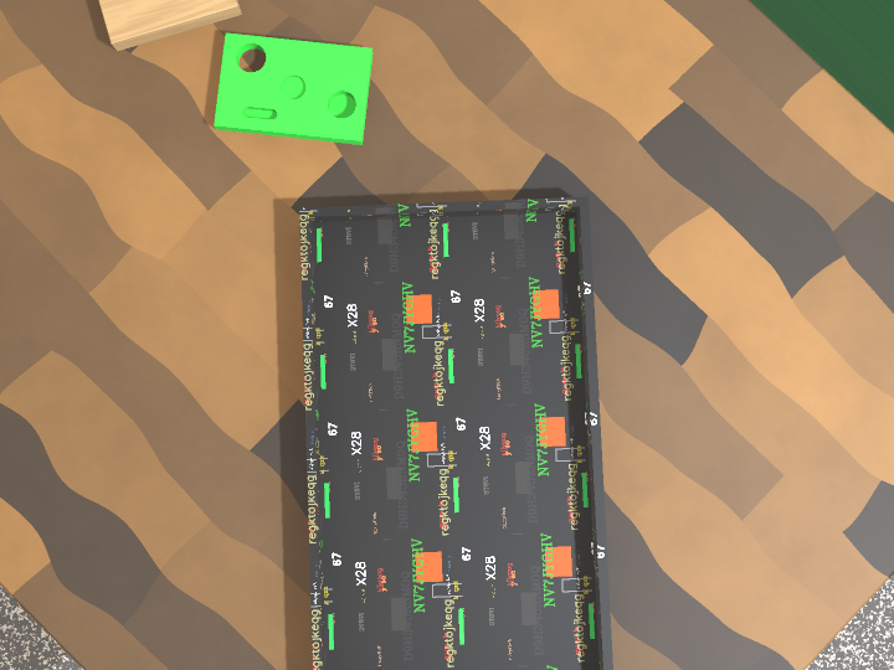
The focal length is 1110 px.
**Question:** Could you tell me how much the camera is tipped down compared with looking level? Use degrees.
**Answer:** 85

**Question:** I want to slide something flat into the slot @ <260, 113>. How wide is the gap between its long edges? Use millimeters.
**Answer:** 7

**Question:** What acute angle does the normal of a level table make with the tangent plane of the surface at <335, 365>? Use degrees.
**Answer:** 90

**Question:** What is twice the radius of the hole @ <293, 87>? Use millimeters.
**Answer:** 16

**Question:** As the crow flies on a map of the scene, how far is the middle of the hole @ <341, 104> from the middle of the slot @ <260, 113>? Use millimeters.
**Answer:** 53

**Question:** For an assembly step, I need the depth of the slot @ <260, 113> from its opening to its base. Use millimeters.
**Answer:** 5

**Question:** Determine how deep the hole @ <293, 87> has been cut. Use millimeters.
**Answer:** 3

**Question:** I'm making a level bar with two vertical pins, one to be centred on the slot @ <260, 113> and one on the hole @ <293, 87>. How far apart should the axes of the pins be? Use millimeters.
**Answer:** 27

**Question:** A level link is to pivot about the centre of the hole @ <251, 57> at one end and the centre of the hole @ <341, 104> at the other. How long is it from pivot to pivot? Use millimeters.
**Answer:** 66

